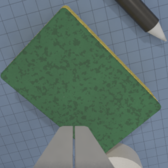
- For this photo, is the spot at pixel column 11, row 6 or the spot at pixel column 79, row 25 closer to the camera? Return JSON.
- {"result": "spot at pixel column 79, row 25"}
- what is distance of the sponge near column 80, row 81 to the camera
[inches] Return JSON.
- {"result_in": 5.9}
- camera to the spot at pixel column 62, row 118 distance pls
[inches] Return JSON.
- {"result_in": 6.2}
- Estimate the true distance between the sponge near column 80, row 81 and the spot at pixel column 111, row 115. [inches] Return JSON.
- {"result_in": 1.3}
